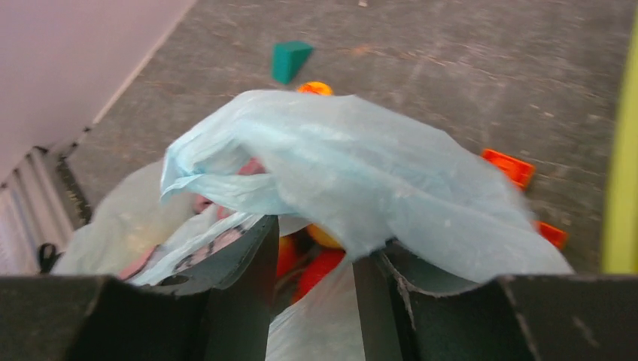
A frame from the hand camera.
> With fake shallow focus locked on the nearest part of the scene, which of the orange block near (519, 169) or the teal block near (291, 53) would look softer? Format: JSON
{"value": "the teal block"}
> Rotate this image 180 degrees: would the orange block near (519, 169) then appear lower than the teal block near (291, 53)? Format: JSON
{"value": "no"}
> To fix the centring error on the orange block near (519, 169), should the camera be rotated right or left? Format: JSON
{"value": "right"}
